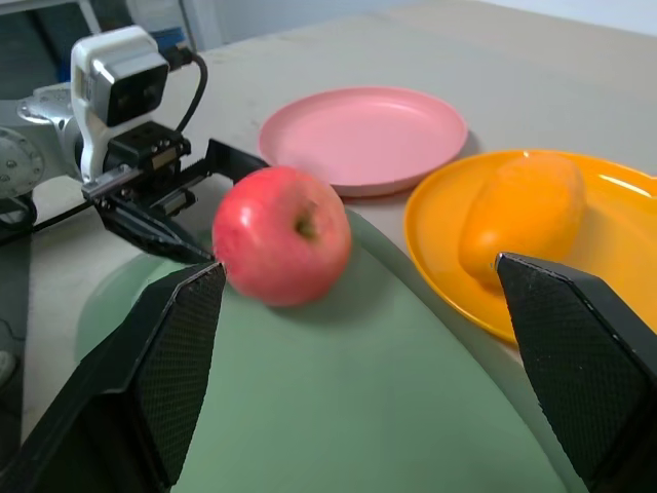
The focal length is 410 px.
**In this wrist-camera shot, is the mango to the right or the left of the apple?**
Right

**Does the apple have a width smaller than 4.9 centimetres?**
No

